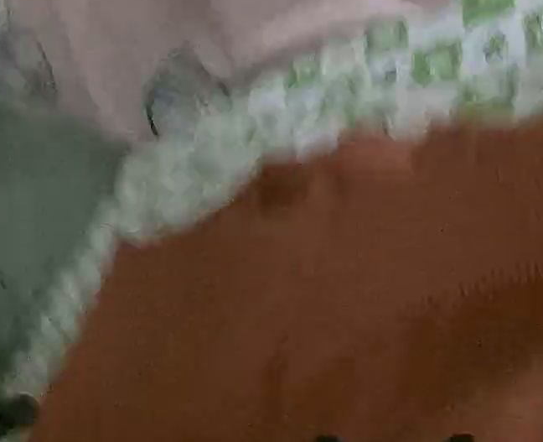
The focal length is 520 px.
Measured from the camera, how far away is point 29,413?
0.287 metres

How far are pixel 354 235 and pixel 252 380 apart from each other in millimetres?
89

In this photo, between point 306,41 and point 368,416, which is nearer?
point 368,416

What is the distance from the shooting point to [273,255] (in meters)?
0.297

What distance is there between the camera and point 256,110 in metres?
0.455

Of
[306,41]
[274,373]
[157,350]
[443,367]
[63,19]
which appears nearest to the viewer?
[443,367]

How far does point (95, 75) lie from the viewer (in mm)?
549

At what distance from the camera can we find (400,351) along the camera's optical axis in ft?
0.665

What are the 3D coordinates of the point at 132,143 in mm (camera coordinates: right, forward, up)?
(-175, 629, 101)

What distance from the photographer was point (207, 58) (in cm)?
49.0

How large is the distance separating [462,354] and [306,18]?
1.069ft

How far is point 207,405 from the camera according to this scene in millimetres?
253

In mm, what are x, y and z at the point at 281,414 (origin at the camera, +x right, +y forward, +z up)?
(3, 220, -86)

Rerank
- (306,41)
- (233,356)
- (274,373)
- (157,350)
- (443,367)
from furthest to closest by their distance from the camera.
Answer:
(306,41), (157,350), (233,356), (274,373), (443,367)

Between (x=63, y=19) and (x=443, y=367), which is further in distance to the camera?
(x=63, y=19)

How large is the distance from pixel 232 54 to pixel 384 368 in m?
0.356

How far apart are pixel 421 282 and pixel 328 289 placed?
0.179 ft

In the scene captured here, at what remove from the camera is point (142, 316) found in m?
0.352

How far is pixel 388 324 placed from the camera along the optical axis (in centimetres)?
21.7

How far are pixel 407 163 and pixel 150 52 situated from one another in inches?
13.69

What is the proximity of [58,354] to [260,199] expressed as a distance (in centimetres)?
30.0

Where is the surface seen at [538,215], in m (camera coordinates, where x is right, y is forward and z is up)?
(0.106, 0.188, 0.005)

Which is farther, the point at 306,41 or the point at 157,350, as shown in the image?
the point at 306,41
